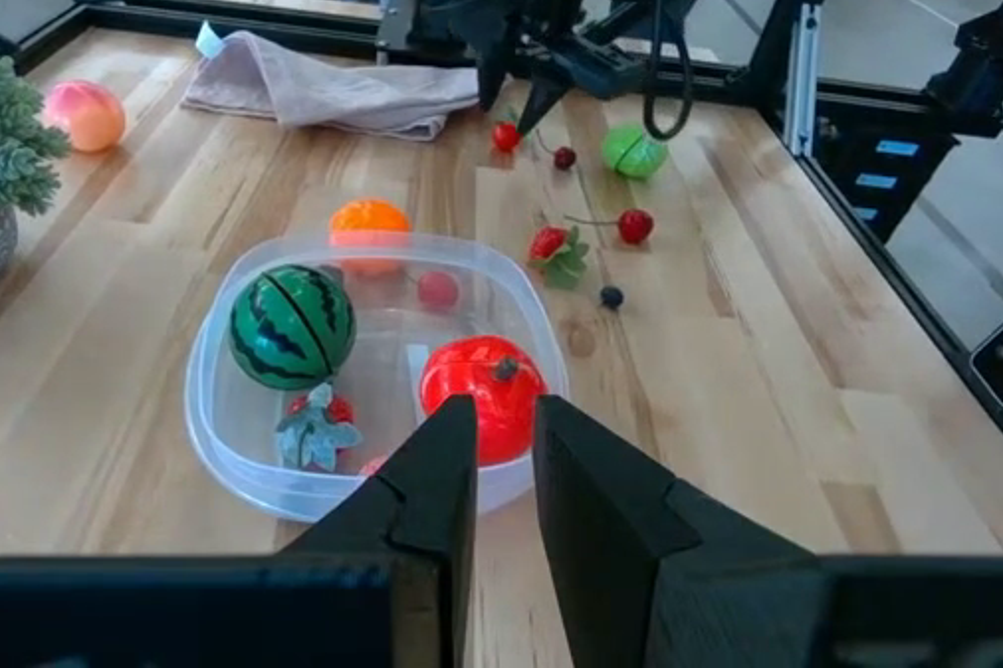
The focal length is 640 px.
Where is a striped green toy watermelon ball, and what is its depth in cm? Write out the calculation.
Location: (290, 330)
Endpoints: (228, 328), (355, 328)
Span in the image = 355 - 228 = 127 px
True span ~ 5.9 cm
Depth = focal length * true span / span in the image = 640 * 5.9 / 127 = 29.7 cm
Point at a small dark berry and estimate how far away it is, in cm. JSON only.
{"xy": [613, 298], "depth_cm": 41.6}
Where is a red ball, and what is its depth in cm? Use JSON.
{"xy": [502, 139], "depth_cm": 56.3}
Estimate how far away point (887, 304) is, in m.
0.455
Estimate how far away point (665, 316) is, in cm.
42.0
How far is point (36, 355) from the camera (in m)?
0.336
